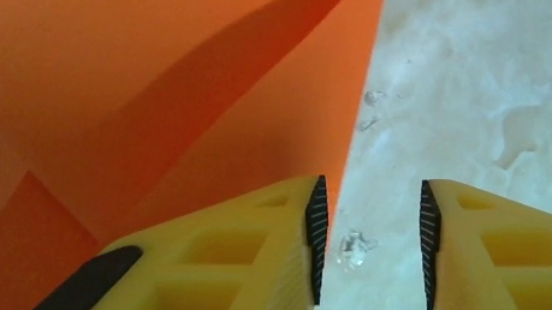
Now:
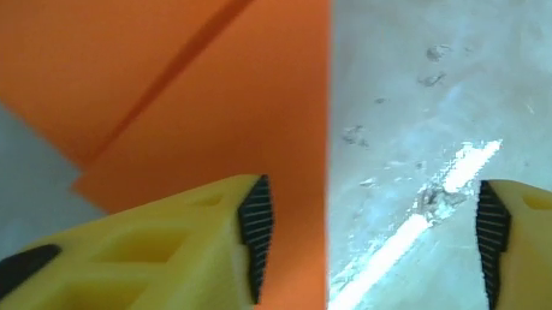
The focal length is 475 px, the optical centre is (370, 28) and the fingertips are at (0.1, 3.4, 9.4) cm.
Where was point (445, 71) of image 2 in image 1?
[378, 116]
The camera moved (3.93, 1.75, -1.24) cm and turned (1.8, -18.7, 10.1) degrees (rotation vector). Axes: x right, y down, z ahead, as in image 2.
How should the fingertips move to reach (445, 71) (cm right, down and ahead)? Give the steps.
In image 1: (378, 116)
Lens distortion: small
Corrected for the turn = (378, 116) rotated by (-1.8, 18.7, -10.1) degrees = (558, 121)
Disparity in x = 558 - 445 = 113 px
Pixels from centre = 558 - 370 = 188 px
Depth = (focal length * move right - pixels from centre * move ahead) / disparity = (475 * 3.93 - 188 * (-1.24)) / 113 = (1866.75 - (-233.12)) / 113 = 2099.87 / 113 = 18.6 cm
Right of the camera = (x - centre x) * depth / focal length = (445 - 370) * 18.6 / 475 = 2.9 cm
Down from the camera = (y - centre y) * depth / focal length = (71 - 28) * 18.6 / 475 = 1.7 cm
From the fingertips = (right, down, depth) - fingertips = (2.9, 1.7, 18.6) - (0.1, 3.4, 9.4) = (2.8, -1.7, 9.2) cm
Between the fingers? no
